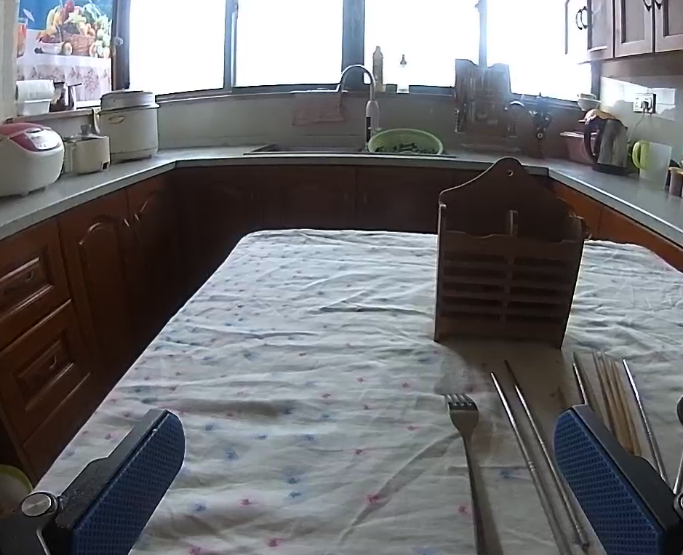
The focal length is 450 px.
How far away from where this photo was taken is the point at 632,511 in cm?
6.2

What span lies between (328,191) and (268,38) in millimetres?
1144

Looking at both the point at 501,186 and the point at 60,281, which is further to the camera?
the point at 60,281

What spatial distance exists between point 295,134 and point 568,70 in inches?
58.07

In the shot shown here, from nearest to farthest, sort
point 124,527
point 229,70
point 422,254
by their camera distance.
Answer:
point 124,527
point 422,254
point 229,70

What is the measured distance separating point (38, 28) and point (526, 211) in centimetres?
211.6

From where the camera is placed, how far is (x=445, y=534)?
230 millimetres

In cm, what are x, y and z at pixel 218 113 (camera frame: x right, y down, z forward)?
(-62.9, -82.6, 211.7)

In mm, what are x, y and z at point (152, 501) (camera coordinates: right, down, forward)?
(-43, 50, 85)

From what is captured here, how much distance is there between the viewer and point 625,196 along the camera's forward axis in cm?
103.7

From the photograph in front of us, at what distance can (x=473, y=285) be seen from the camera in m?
0.429

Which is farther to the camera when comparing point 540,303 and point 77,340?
point 77,340

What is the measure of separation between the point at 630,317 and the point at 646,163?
1.150 meters

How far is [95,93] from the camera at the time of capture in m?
1.999

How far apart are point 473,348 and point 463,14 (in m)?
2.165

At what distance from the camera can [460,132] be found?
72.87 inches

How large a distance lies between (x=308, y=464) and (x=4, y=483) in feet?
3.063

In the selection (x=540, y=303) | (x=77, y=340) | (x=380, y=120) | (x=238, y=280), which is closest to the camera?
(x=540, y=303)

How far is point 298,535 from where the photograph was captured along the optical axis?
232mm

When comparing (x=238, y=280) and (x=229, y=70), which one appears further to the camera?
(x=229, y=70)

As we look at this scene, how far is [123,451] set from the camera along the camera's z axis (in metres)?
0.083

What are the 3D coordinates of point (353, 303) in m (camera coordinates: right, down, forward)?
(0.014, 0.031, 0.532)

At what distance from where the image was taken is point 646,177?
129.7 cm
